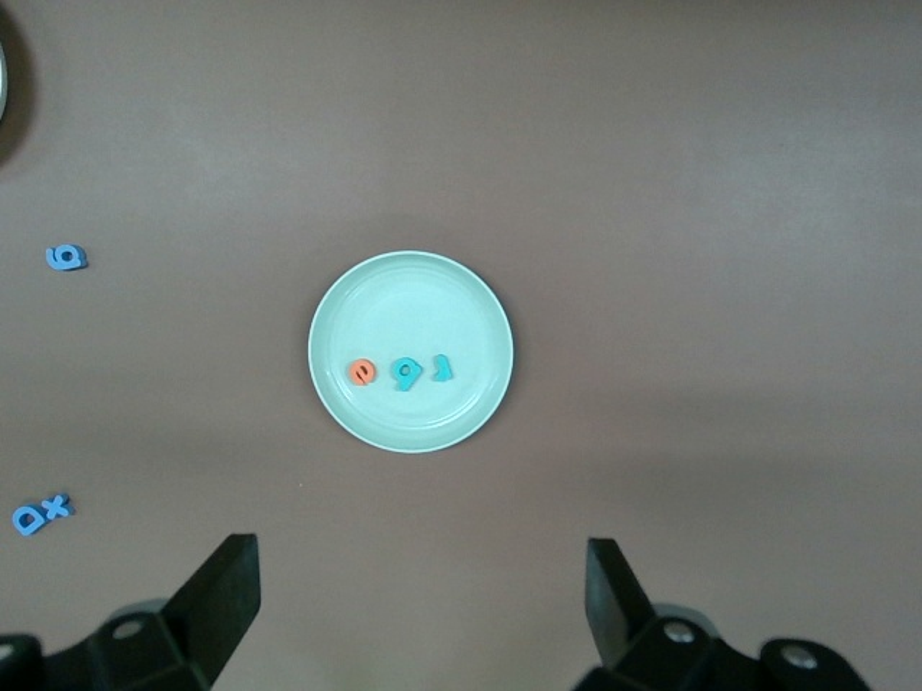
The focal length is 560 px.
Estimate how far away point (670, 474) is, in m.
0.580
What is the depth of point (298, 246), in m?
0.551
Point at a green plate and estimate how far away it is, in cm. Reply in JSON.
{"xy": [417, 297], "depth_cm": 55.2}
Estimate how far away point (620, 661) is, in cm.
9.8
